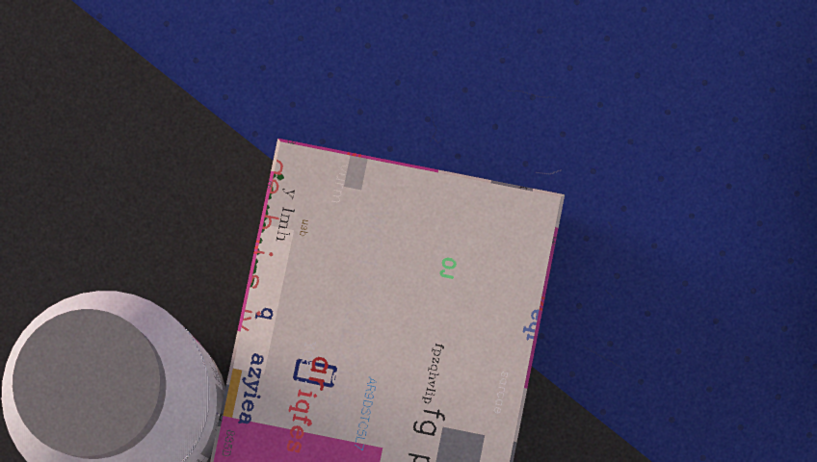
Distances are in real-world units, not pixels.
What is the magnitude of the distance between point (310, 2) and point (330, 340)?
9.1 cm

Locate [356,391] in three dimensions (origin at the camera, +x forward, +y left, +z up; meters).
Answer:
(0.574, 0.012, -0.037)

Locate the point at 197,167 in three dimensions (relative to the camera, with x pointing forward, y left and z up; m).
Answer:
(0.610, 0.051, 0.015)

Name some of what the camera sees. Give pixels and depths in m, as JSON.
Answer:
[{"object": "bottle", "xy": [111, 385], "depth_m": 0.506}]

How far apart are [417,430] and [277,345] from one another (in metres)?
0.038

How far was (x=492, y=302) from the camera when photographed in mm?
577

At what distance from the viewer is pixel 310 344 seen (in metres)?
0.576

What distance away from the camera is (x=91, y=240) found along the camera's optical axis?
1.993 ft

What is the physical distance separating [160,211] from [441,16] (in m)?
0.084

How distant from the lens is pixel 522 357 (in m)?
0.575

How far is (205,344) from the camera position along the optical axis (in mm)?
604

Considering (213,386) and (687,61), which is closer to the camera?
(213,386)

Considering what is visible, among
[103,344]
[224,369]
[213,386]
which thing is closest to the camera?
[103,344]

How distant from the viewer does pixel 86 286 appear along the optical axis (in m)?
0.606

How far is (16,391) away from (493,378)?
12.0 centimetres

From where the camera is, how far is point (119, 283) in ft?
1.988

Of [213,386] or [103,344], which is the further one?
[213,386]

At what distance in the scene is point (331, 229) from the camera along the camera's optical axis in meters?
0.579
